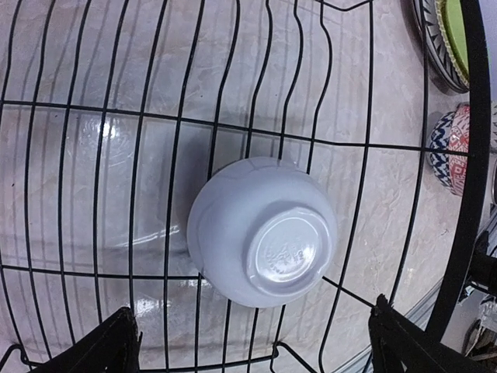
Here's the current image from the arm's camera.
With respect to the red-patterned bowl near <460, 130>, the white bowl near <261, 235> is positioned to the left in the frame.
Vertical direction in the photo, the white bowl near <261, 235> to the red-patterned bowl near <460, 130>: up.
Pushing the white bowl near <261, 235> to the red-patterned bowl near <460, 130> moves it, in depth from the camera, farther
